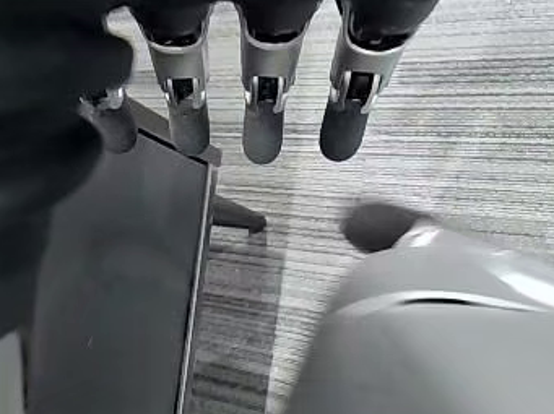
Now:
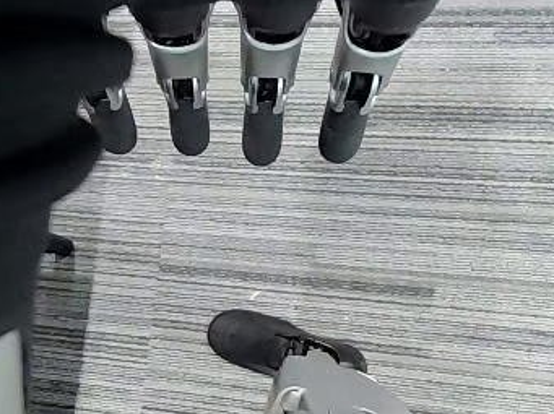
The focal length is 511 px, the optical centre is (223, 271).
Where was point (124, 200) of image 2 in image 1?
[317, 175]
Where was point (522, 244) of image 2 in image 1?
out of view
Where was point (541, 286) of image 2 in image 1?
out of view
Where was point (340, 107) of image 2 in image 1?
on the gripper
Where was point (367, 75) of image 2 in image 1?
on the gripper
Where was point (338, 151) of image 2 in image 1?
on the gripper
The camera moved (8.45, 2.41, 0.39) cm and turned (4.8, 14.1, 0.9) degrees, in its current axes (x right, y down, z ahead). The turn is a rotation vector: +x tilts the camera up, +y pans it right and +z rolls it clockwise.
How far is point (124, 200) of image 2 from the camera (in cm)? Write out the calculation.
Match in image 1: (317, 175)
Lens distortion: small
With the camera's turn undone = (317, 175) rotated by (-4.8, -14.1, -0.9) degrees = (189, 220)
Parallax in x = 189 - 124 = 65 px
Pixels from centre = 189 - 223 = -34 px
Depth = (focal length × move right - pixels from centre × move ahead) / parallax = (511 × 8.45 - (-34) × 0.39) / 65 = (4317.95 - (-13.26)) / 65 = 4331.21 / 65 = 66.6 cm
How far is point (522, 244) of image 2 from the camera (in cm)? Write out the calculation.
Match in image 1: out of view, so can't triangulate
Estimated depth ≈ 57.2 cm
